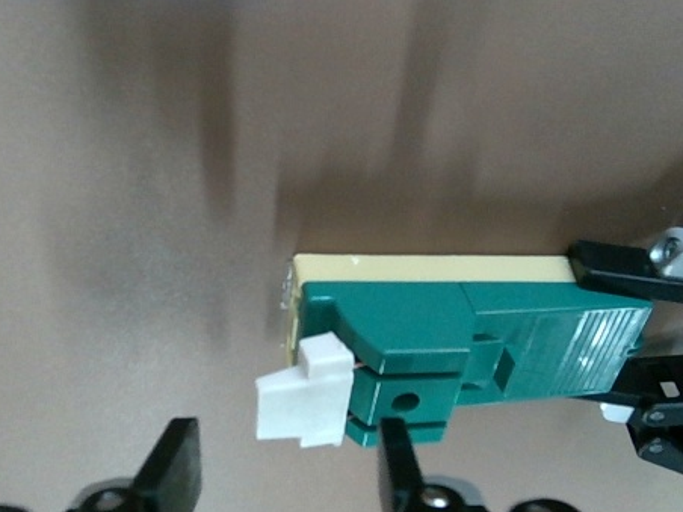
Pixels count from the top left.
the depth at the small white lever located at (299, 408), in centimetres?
16.8cm.
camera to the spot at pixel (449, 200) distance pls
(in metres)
Maybe 0.194m.
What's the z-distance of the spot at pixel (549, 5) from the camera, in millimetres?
About 163mm.
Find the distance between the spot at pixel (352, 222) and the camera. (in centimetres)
It's about 19.2cm away.
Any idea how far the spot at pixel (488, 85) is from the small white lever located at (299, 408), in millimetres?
The distance is about 110mm.
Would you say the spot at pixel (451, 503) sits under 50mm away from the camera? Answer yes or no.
no
